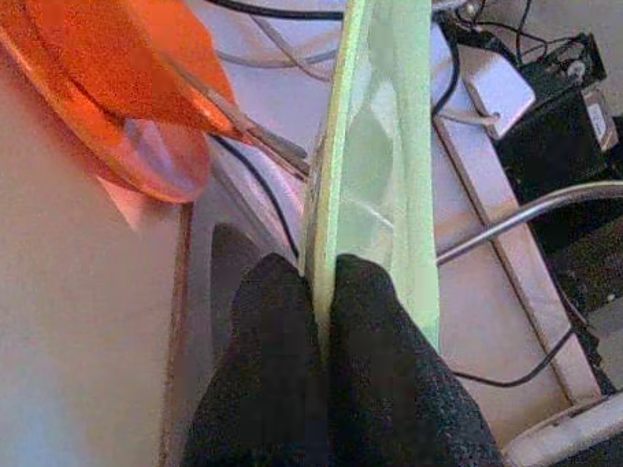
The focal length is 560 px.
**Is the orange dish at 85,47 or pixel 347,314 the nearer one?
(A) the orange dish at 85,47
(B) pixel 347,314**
B

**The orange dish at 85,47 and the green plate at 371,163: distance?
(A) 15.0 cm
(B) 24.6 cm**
A

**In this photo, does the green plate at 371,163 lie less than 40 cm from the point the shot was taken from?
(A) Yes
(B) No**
A

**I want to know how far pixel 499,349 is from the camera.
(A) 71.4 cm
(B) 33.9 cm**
A

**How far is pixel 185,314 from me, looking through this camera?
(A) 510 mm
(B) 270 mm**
B

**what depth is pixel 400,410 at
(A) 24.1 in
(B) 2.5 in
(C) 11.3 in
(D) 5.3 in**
B

